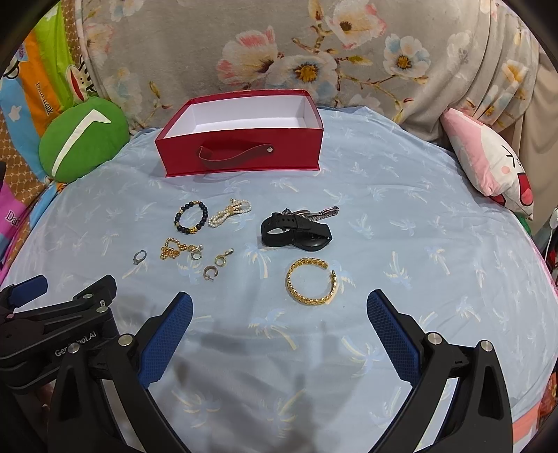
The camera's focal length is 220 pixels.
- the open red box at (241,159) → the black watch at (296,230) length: 19.1 centimetres.
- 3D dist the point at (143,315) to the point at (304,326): 18.5 centimetres.
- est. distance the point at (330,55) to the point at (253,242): 56.7 centimetres.
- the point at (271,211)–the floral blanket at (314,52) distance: 49.4 centimetres.
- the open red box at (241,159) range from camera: 36.7 centimetres.
